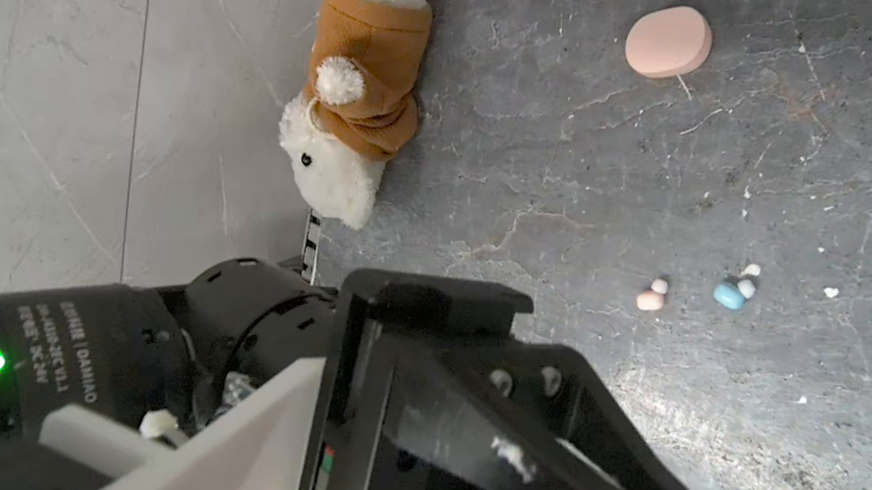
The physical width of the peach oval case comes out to 0.062 m.
